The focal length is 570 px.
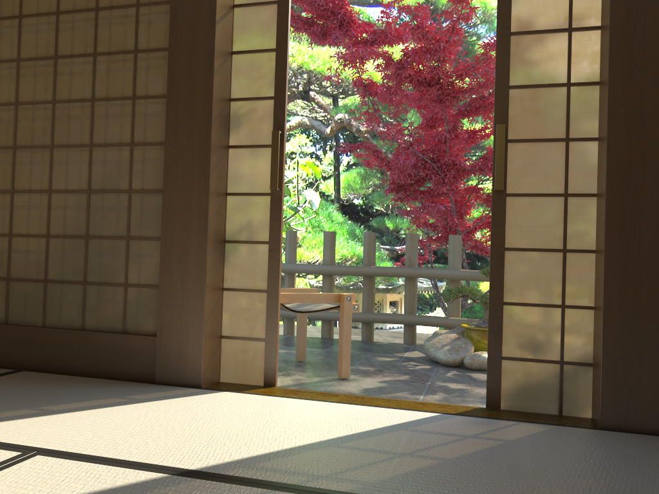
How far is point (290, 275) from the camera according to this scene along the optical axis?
18.4ft

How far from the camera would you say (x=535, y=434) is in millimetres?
2191

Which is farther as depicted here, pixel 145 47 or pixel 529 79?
pixel 145 47

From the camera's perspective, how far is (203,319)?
2.80m

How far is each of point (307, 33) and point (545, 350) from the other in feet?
16.0

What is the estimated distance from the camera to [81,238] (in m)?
3.11

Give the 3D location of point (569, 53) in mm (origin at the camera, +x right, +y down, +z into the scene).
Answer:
(1081, -875, 2574)

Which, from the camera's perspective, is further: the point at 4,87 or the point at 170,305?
the point at 4,87

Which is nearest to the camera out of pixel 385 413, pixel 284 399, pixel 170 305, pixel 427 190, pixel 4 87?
pixel 385 413

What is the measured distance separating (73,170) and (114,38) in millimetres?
746

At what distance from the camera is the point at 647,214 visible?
2.29m

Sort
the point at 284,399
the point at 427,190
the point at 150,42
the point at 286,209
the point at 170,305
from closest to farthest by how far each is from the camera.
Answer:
the point at 284,399 → the point at 170,305 → the point at 150,42 → the point at 427,190 → the point at 286,209

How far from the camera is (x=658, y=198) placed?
228cm

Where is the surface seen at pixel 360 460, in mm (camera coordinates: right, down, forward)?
(98, 689, 1838)

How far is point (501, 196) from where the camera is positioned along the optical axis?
2627mm

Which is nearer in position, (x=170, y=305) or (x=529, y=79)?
(x=529, y=79)

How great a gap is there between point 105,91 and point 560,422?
9.15ft

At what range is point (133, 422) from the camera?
85.2 inches

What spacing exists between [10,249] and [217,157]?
1.36 meters

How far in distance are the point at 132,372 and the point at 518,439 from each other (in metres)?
1.90

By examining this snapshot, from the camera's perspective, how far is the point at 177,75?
2.88 metres

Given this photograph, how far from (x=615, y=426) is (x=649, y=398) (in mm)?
174

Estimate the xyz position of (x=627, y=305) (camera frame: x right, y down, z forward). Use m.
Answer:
(1.20, 0.23, 2.30)
